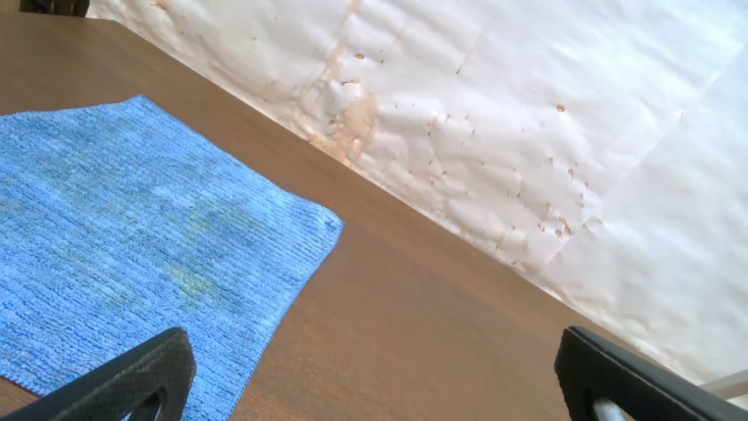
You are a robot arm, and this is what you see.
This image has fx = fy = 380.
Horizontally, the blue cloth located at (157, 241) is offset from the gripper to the left.
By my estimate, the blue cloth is 31.1cm from the camera.
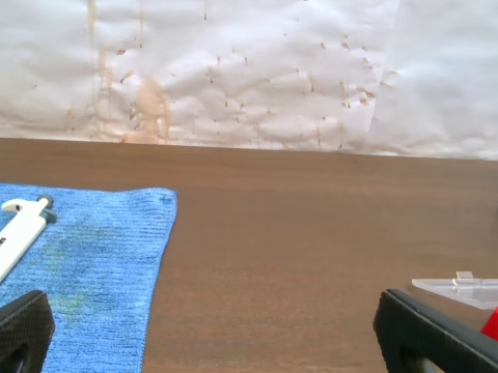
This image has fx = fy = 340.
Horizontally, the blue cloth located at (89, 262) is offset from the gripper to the left.
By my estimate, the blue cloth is 35.0cm from the camera.
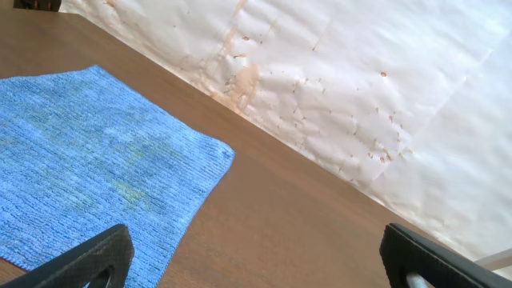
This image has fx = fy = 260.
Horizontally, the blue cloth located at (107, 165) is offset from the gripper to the left.
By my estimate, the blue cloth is 31.1cm from the camera.
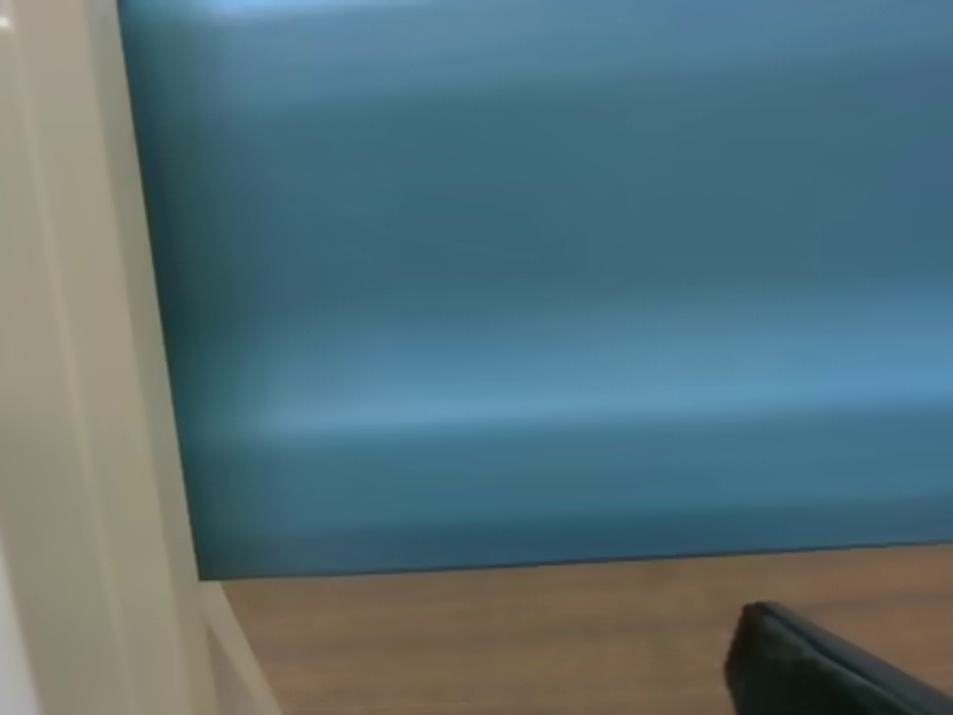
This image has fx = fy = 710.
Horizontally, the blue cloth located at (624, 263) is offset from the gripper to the right.
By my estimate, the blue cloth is 7.6cm from the camera.
